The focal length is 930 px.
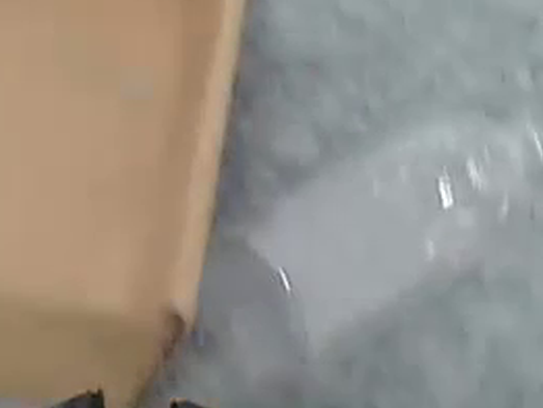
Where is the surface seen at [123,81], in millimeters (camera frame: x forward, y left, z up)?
(289, 46, 38)

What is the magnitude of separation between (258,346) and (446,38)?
0.156 meters

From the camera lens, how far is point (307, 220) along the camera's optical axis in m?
0.269

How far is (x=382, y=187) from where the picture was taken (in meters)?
0.286

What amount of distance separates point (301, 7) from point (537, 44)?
91 millimetres

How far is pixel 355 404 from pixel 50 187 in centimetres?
10.2

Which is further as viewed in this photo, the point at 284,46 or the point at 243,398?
the point at 284,46

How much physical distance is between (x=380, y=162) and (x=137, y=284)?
9.2 cm

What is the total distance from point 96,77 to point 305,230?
8.2 cm

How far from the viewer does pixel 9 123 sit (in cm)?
26.7

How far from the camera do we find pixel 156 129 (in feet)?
0.922

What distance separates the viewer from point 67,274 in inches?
9.61

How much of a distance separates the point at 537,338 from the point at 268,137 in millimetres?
97

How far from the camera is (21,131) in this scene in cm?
26.7

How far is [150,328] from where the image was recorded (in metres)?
0.190

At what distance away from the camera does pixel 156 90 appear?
0.290 m

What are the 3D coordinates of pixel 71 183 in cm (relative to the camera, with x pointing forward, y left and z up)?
(26.2, 5.7, 0.6)

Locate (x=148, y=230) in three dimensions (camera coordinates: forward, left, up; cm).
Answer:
(25.6, 3.4, -0.7)

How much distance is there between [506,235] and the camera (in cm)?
28.7
